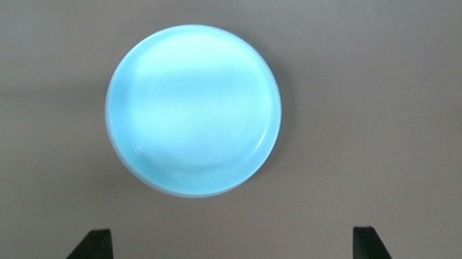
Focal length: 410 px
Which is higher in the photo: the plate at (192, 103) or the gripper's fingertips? The plate at (192, 103)
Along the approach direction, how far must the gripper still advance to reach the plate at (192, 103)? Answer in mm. Around 288mm
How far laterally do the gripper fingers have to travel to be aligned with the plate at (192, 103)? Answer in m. 0.060m left
